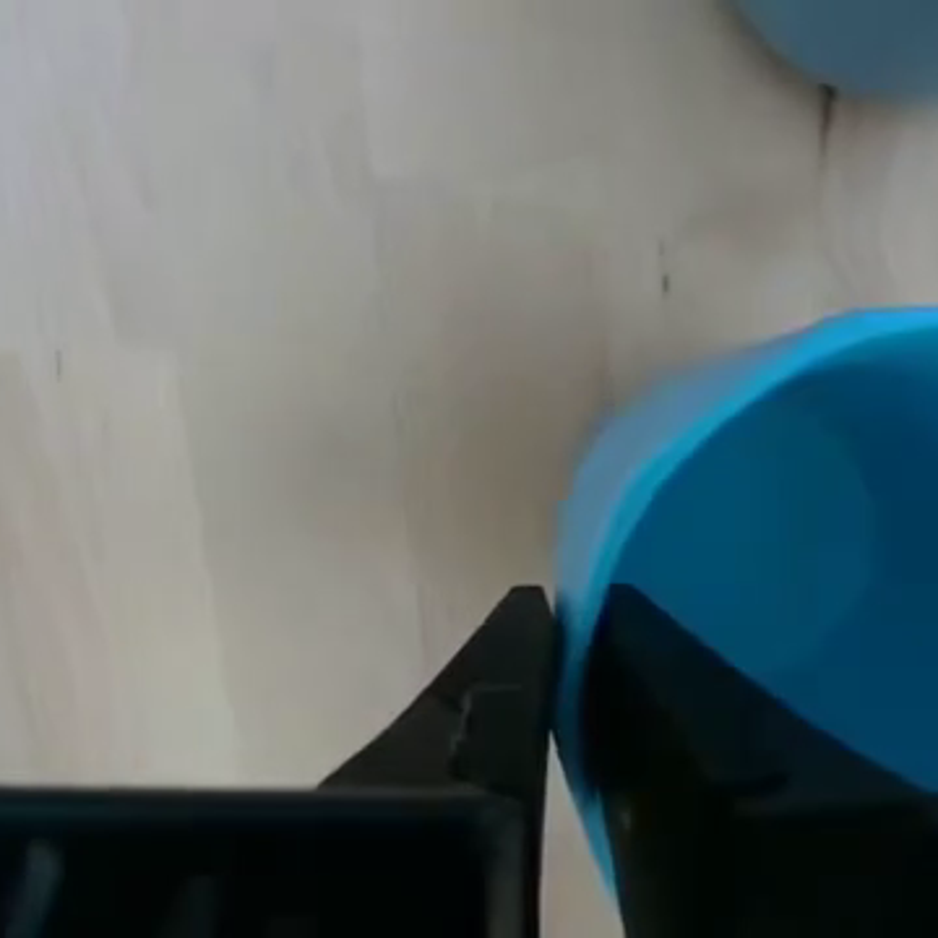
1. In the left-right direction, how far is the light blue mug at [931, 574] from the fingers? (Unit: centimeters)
7.2 cm to the right
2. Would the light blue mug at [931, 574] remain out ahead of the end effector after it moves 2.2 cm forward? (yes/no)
yes
